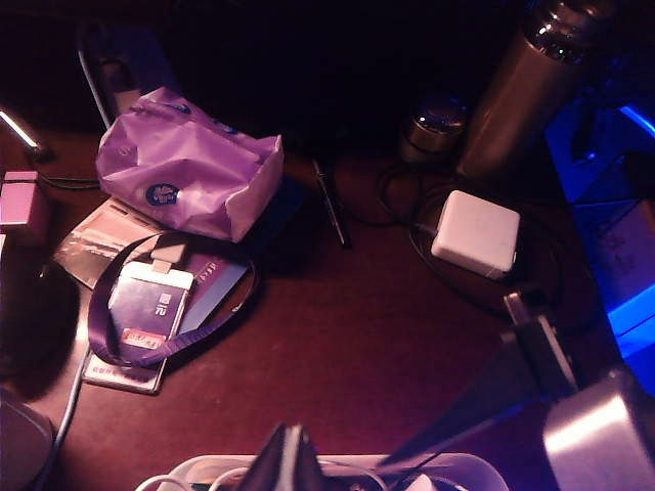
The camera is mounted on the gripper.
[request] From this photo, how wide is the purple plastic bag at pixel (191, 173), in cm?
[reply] Roughly 10.4 centimeters.
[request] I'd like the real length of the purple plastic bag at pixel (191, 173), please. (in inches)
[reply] 5.8 inches or so.
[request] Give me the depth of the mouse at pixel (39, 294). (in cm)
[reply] I'd estimate 36.6 centimeters.
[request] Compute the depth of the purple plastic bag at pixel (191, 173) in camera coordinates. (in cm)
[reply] About 39.0 centimeters.
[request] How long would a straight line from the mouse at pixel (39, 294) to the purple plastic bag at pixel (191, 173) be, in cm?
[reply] Somewhere around 15.1 centimeters.
